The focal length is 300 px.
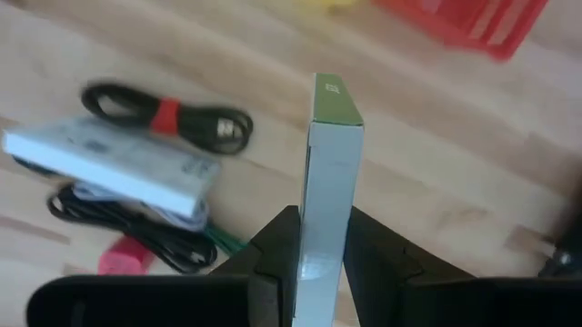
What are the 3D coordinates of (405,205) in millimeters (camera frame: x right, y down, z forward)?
(114, 41, 296)

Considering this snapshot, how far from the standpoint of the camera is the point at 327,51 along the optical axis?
25.5cm

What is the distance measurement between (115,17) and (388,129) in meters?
0.251

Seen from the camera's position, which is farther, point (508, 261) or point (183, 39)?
point (508, 261)

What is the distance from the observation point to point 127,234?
0.265m

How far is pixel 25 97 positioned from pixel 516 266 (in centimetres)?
50.8

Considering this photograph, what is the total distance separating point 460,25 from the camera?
0.254 m

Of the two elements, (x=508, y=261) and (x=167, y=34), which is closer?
(x=167, y=34)

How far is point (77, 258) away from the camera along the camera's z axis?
28.5cm

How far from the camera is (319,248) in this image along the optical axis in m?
0.096

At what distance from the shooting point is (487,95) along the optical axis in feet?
0.901

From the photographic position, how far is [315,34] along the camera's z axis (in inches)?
9.88

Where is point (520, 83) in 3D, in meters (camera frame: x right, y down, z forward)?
(0.214, -0.077, 0.274)

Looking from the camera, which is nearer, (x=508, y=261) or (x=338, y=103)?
(x=338, y=103)

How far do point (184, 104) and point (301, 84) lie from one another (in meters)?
0.104

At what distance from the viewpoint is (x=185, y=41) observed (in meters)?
0.245

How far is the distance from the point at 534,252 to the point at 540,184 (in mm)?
78

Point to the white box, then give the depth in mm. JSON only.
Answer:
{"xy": [115, 168], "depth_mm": 184}

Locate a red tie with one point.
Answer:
(168,115)
